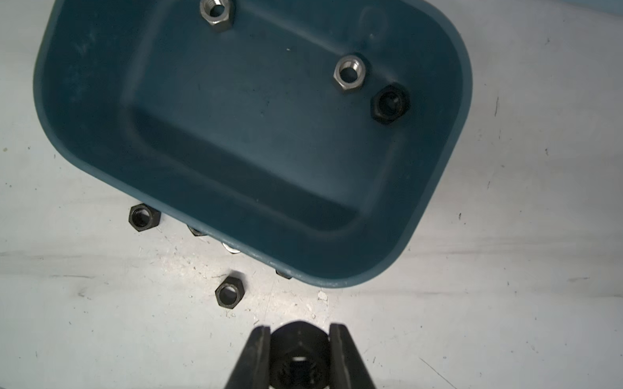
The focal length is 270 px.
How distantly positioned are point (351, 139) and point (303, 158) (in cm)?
4.1

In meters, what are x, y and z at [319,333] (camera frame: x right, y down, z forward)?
(0.002, 0.047, 0.097)

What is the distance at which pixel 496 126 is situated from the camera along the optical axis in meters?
0.218

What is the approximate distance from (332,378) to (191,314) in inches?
7.44

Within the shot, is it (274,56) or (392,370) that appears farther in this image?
(392,370)

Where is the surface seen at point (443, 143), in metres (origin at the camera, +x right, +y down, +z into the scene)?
(0.076, -0.028, 0.158)

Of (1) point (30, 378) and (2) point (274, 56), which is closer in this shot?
(2) point (274, 56)

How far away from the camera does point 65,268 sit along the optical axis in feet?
0.739

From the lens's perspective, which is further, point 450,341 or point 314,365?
point 450,341

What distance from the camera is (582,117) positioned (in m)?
0.217

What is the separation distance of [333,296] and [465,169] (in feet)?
0.477

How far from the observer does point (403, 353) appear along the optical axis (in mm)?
231

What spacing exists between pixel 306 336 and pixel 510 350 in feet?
0.749

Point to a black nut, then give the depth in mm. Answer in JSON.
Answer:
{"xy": [389, 104], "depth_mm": 208}

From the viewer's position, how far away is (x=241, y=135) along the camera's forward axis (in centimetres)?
21.5

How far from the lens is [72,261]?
225mm

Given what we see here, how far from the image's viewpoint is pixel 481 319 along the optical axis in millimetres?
229

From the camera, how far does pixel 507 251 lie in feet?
0.738
